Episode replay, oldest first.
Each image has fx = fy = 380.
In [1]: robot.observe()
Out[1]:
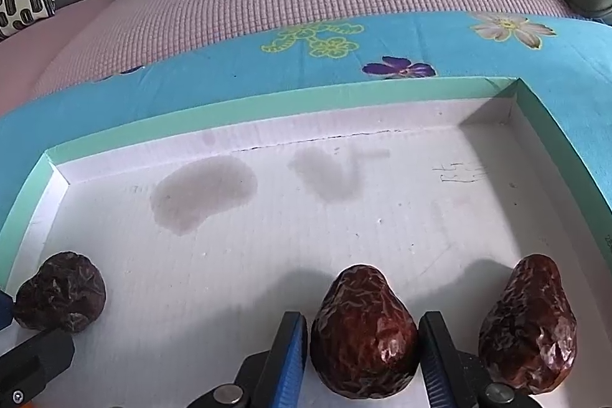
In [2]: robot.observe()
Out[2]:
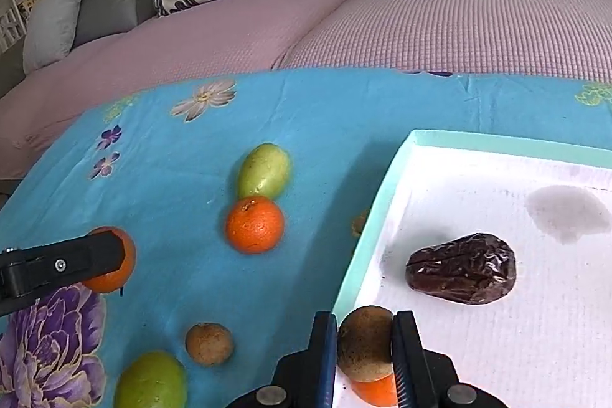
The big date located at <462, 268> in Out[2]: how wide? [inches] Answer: 1.3 inches or so.
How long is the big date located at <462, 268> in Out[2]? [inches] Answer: About 2.2 inches, I think.
